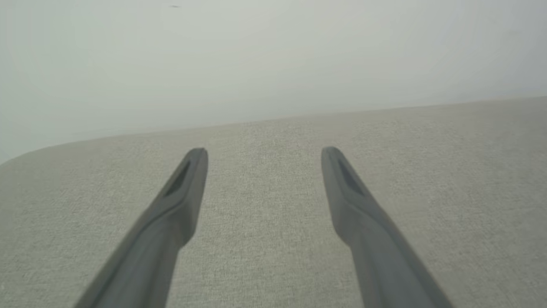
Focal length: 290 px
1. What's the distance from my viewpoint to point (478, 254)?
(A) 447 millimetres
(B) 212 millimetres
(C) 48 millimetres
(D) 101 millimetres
(B)
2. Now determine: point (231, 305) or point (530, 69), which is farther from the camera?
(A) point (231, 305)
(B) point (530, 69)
(B)
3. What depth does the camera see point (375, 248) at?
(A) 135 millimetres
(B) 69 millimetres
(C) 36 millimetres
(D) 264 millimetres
(B)
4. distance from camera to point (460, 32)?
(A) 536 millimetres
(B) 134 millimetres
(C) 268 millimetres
(A)
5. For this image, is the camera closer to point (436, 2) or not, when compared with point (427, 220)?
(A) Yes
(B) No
(B)
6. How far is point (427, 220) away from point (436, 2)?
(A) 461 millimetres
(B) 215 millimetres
(A)
